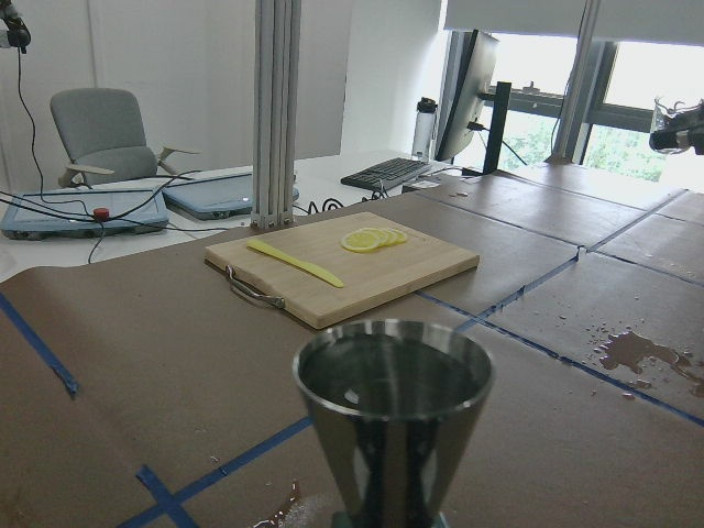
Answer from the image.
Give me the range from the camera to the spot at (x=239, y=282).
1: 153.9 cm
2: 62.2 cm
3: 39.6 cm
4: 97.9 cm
2
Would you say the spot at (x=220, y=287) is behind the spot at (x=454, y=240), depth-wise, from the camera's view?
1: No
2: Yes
1
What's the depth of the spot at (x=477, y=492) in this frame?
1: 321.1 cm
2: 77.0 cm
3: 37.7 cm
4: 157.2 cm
3
